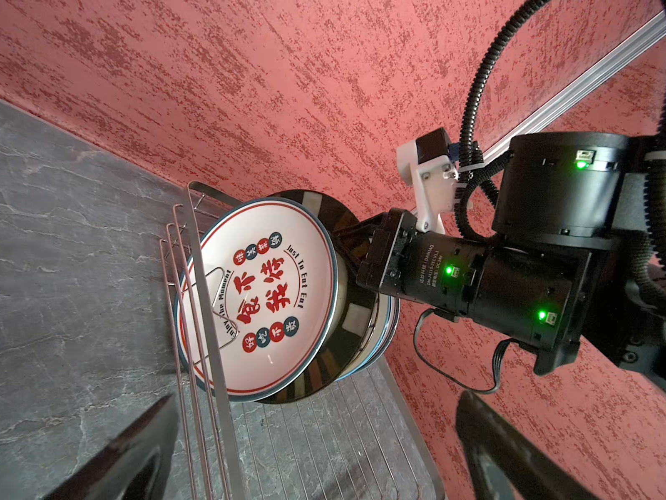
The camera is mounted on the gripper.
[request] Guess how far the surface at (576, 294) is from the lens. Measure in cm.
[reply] The camera is 16.5 cm from the surface at (576, 294).
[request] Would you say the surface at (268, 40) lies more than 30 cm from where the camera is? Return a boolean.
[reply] true
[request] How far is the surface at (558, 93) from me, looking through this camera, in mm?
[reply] Maybe 734 mm.
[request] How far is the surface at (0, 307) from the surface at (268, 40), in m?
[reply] Around 0.406 m, point to point.
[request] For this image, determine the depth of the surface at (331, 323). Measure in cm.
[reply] It's 26.2 cm away.
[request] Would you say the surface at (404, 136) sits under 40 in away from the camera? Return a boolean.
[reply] true
